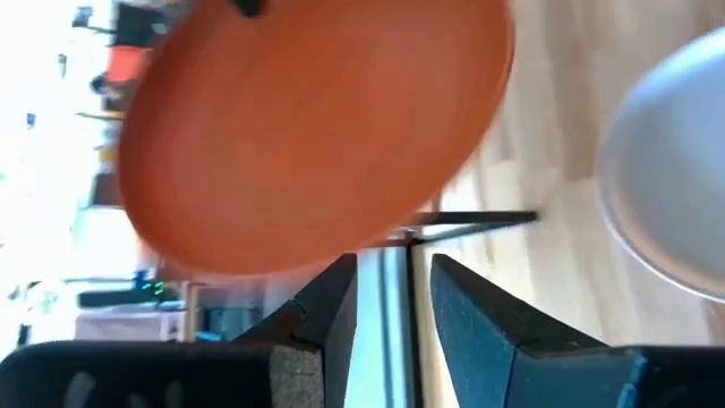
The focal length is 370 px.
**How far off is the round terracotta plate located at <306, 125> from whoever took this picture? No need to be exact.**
17 cm

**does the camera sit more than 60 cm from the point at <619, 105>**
nope

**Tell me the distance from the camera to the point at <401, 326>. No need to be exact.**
53 cm

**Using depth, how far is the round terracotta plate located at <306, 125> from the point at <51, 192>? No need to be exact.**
472 cm

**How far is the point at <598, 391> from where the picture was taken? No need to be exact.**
4 cm

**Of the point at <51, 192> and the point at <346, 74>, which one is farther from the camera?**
the point at <51, 192>

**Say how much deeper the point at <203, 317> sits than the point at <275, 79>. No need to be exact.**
308 cm

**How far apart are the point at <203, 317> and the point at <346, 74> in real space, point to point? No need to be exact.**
358 cm

